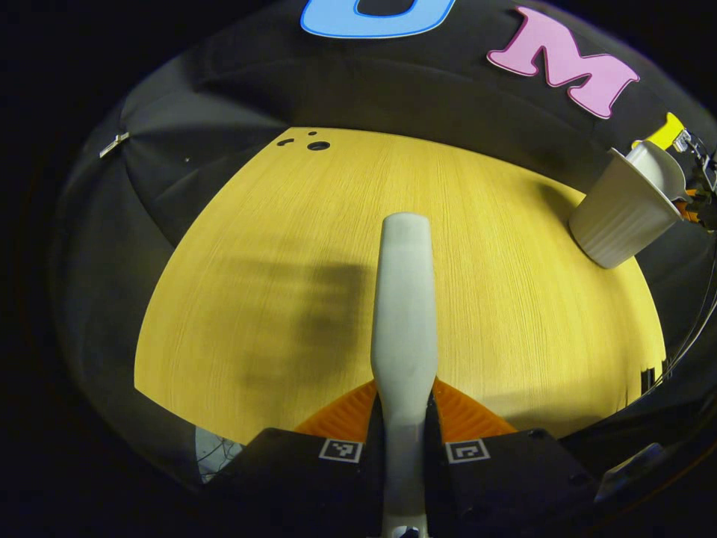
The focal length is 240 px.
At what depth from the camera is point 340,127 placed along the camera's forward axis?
58.9 centimetres

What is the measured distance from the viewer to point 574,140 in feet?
1.09

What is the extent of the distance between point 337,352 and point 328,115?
0.67 m

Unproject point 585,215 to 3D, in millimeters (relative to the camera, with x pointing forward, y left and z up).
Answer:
(315, -459, 134)

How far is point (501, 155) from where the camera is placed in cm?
50.7

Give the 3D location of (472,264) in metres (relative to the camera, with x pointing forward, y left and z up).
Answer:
(0.324, -0.167, 0.009)

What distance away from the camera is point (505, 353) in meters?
0.24

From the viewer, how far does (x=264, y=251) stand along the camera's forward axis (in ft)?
1.11

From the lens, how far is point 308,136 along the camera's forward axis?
0.57 m

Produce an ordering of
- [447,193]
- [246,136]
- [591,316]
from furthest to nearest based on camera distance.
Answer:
[246,136] > [447,193] > [591,316]

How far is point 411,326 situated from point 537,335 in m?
0.26

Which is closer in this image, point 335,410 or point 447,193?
point 335,410

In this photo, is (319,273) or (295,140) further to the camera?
(295,140)

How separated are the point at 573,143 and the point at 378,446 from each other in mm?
765

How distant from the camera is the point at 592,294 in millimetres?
278

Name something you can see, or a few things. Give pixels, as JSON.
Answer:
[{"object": "dustpan", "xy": [659, 165]}]

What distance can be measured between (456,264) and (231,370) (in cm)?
34.3

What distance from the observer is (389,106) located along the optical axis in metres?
0.48
